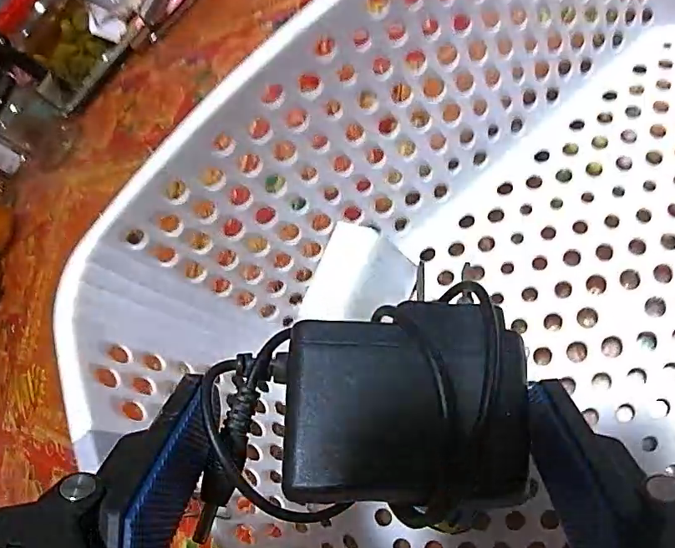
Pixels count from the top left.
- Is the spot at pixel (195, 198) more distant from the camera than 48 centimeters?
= No
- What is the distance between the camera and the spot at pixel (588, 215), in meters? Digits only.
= 0.206
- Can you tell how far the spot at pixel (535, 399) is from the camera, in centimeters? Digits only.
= 10.9
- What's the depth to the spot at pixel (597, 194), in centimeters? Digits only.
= 20.6
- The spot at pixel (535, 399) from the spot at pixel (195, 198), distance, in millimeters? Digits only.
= 146
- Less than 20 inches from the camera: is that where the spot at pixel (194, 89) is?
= Yes
